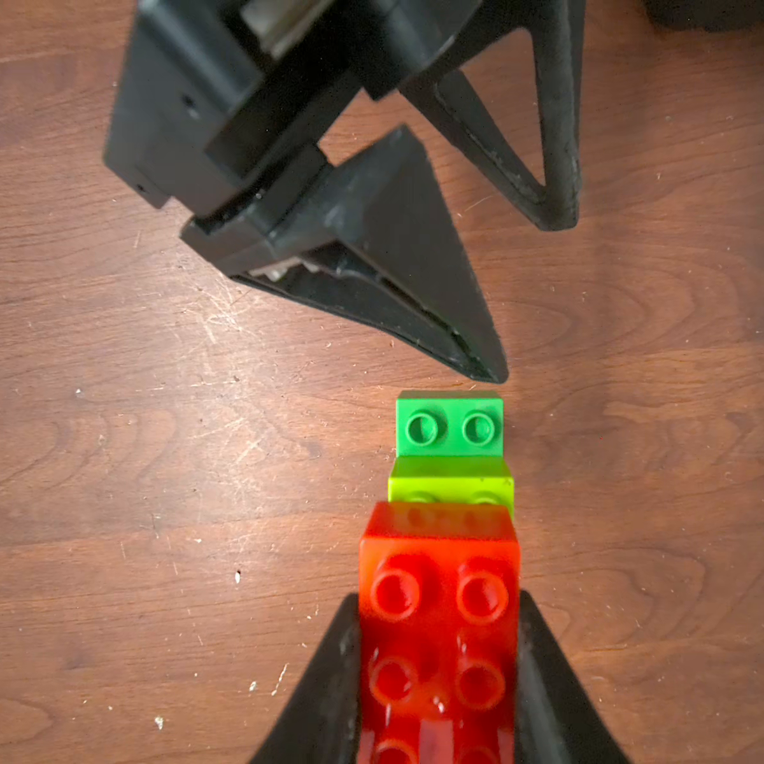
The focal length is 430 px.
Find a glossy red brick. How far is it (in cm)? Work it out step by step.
Location: (437, 552)
Opposite edges: (362, 632), (516, 636)
Size in the image = √((516 − 362)² + (636 − 632)²) = 154 px
True size ≈ 3.0 cm
Distance from the camera = focal length × true size ÷ size in the image = 430 × 3.0 ÷ 154 = 8.4 cm
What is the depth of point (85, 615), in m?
0.23
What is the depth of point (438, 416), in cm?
10.8
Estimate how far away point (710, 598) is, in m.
0.23
